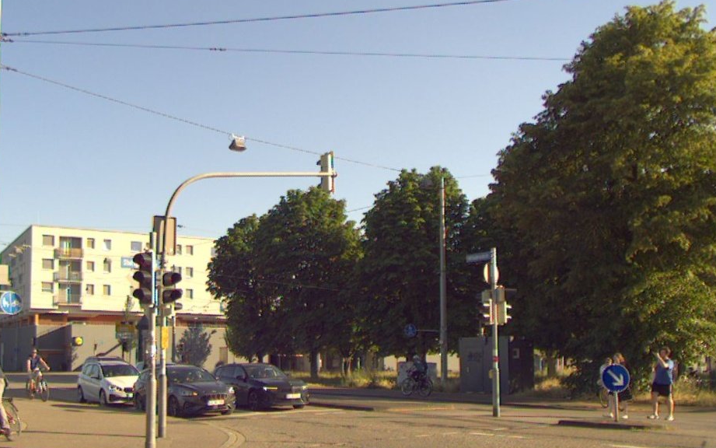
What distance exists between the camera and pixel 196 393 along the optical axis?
67.0ft

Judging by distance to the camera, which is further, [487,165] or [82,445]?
[487,165]

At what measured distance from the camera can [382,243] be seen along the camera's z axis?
50.4m

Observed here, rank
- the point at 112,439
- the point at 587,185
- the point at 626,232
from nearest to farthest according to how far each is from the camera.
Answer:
the point at 112,439 < the point at 626,232 < the point at 587,185

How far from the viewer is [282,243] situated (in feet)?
174

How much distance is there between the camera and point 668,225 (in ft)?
98.3

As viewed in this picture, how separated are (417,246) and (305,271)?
895cm

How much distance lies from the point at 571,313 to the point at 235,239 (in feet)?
98.2

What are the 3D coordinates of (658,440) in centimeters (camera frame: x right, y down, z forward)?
(491, 347, 1321)

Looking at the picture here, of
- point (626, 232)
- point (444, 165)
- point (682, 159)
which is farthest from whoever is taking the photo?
point (444, 165)

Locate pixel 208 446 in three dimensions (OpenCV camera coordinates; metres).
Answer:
(-2.52, 3.61, 12.48)

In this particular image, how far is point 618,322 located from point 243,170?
21.8m

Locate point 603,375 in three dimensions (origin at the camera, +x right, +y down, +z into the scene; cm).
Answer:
(531, 321, 1748)

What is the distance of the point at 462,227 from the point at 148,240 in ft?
132

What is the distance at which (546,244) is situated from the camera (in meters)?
39.6

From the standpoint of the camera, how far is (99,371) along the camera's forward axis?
86.3ft

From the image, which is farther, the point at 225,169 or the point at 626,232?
the point at 626,232

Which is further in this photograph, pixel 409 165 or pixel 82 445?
pixel 409 165

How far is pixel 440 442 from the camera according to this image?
508 inches

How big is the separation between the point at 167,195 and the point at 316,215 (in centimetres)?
3910

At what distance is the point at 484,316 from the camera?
2052 centimetres

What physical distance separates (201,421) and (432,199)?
1337 inches

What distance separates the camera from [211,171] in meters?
15.9
